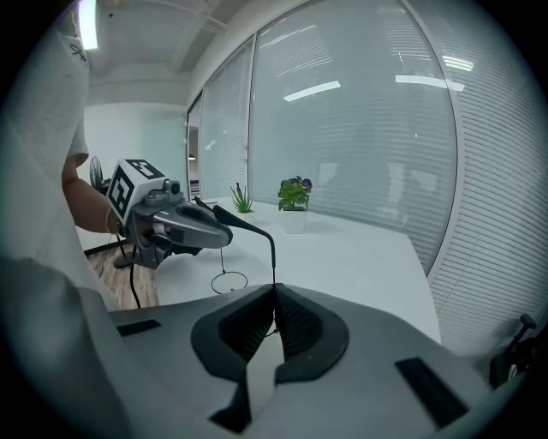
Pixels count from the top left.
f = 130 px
### Range to the point at (176,121)? Tell me briefly.
The camera sees the point at (176,121) at a depth of 67.3 inches.

### Range to the point at (337,238)? Tell me briefly.
The camera sees the point at (337,238) at a depth of 13.2 inches.

### Range to the point at (190,140)? Tell me briefly.
The camera sees the point at (190,140) at a depth of 75.6 inches.

### Range to the point at (276,252)? Tell me briefly.
The camera sees the point at (276,252) at a depth of 10.7 inches.

### Range to the point at (254,281)? Tell me briefly.
The camera sees the point at (254,281) at a depth of 7.4 inches.

### Range to the point at (171,250)? Tell me briefly.
The camera sees the point at (171,250) at a depth of 7.3 inches.

### Next, the distance between the point at (166,301) and the point at (254,281). Tell me briefly.
Between the point at (166,301) and the point at (254,281), the distance is 5.2 inches.

